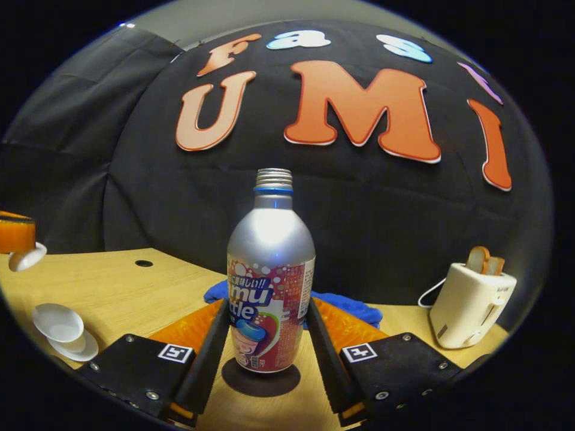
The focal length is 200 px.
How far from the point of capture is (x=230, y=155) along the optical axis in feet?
1.379

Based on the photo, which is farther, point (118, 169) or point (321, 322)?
point (118, 169)

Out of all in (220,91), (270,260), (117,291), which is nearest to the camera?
(270,260)

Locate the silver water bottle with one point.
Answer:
(271, 269)

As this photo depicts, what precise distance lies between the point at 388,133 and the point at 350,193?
0.536 feet

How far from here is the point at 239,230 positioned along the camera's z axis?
11.3cm

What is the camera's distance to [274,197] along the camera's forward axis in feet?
0.380

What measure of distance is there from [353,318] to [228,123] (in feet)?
1.633

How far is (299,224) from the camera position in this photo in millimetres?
119

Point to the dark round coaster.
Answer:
(260,380)

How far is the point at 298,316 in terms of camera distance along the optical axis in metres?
0.110

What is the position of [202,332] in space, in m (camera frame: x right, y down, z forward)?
(-0.047, 0.077, 0.083)

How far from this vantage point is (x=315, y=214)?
0.371 meters

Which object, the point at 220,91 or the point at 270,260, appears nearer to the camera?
the point at 270,260

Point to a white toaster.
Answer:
[471, 305]

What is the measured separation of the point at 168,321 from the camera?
206 millimetres

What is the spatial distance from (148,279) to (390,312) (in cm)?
54.9

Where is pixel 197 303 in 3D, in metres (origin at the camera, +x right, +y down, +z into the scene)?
(-0.162, 0.185, 0.293)

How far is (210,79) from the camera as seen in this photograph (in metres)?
0.450

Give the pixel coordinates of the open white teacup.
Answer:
[57, 324]

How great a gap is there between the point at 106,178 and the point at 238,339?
87.2 cm
